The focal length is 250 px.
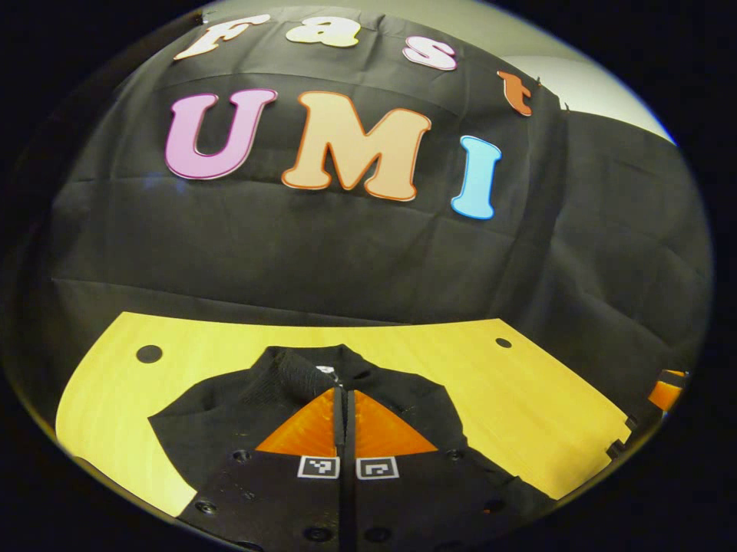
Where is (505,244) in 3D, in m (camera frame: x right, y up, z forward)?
(0.438, 0.112, 0.684)

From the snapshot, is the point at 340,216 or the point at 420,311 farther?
the point at 420,311

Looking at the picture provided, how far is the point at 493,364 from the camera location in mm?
458

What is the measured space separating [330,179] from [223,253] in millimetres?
325

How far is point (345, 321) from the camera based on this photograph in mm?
681

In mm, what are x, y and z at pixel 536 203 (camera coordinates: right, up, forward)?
(573, 276, 645)

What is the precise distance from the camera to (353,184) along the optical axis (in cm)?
54.4

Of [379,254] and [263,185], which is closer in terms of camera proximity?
[263,185]

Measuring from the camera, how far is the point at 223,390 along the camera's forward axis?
25.6cm

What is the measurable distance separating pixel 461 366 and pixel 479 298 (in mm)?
347

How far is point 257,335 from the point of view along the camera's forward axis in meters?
0.42

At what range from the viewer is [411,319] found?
0.72 m

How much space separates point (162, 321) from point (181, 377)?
18.6cm

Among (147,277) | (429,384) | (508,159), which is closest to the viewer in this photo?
(429,384)

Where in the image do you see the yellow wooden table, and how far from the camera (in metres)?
(517, 406), 0.325 metres

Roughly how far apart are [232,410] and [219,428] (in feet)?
0.12

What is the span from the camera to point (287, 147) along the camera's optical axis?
1.520 ft

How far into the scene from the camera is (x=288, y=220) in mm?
534

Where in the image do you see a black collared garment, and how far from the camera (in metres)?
(218, 414), 0.206 metres
